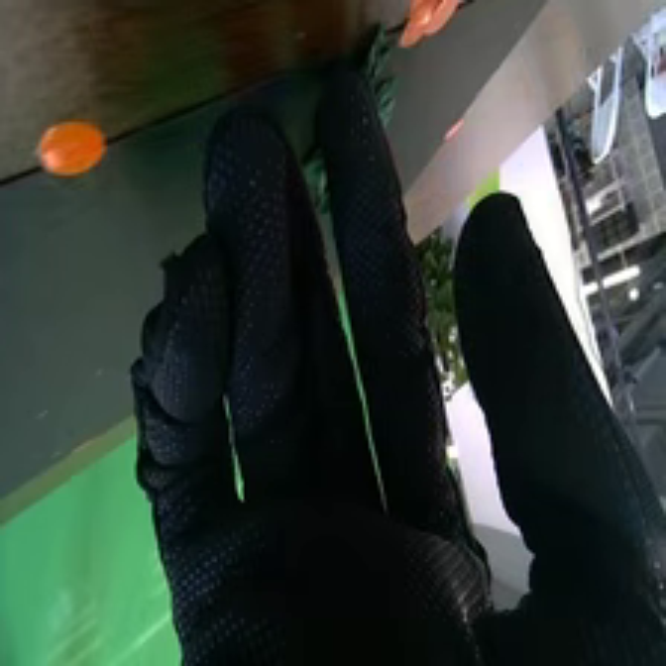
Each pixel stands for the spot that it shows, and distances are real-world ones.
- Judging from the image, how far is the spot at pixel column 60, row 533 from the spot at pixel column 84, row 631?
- ~19.0 cm.
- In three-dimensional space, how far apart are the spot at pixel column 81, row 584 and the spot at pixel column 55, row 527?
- ~13.0 cm.
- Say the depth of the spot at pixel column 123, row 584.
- ~110.5 cm.
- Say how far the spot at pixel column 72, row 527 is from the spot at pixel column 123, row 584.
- ~18.6 cm.
